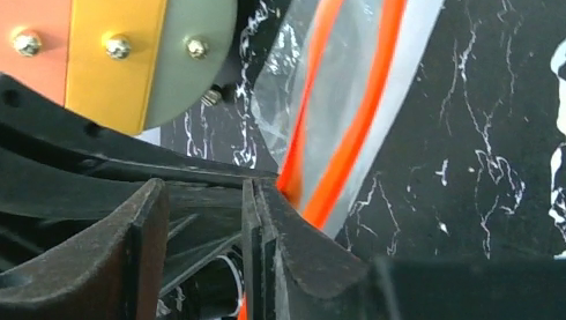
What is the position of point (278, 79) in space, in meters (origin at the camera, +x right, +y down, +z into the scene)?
(-0.005, -0.075, 0.461)

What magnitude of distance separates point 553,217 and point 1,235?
0.831 feet

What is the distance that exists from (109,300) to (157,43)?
1.259ft

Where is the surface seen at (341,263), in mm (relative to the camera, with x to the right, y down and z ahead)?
(9, 17, 85)

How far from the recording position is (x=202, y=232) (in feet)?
0.662

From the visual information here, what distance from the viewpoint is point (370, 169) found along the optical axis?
374 mm

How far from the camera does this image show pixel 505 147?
0.284 metres

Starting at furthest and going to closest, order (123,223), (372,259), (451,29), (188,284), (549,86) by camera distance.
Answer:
(188,284), (372,259), (451,29), (549,86), (123,223)

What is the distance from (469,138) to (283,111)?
193 mm

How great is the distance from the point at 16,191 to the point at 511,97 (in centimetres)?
24.5

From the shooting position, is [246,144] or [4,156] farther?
[246,144]

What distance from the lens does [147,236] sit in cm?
12.6

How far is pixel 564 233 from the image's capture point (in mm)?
263

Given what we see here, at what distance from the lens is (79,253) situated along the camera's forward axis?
0.086 metres

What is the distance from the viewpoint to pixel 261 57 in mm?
484

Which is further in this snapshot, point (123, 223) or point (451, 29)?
point (451, 29)

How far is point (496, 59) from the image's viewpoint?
0.927 ft
